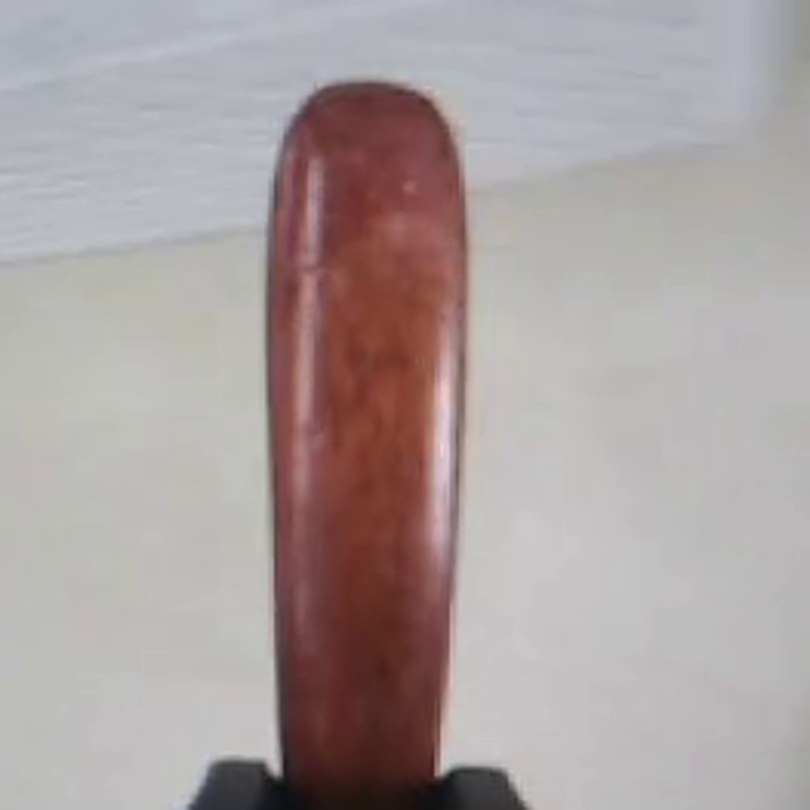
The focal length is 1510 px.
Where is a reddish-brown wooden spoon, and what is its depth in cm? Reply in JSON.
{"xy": [368, 232], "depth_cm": 8.9}
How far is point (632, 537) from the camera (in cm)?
29.2
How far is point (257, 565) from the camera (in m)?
0.32
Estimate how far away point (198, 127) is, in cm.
27.8
